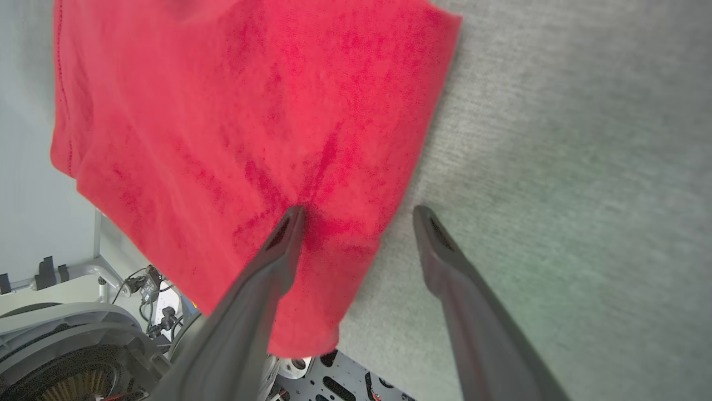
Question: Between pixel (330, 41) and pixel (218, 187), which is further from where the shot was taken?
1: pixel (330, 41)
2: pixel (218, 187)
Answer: 2

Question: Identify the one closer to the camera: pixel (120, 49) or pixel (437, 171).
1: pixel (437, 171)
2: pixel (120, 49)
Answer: 1

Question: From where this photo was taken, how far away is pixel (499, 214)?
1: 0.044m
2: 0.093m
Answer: 2

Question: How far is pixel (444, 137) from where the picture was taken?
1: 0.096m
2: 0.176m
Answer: 1

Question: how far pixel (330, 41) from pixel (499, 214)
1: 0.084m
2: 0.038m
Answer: 1

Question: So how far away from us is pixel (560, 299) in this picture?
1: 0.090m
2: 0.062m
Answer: 1

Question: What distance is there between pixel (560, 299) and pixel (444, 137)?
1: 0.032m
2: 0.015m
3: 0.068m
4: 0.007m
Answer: 3

